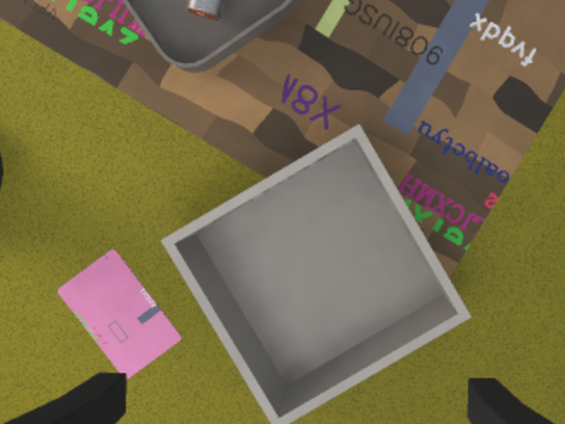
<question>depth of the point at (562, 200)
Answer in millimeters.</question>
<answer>roughly 438 mm</answer>
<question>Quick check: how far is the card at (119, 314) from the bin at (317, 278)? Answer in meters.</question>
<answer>roughly 0.152 m</answer>
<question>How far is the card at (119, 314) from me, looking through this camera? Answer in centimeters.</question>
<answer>roughly 47.6 cm</answer>
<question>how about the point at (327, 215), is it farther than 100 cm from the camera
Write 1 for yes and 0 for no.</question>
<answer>0</answer>
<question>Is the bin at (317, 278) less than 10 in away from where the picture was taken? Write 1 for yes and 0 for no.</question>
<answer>0</answer>
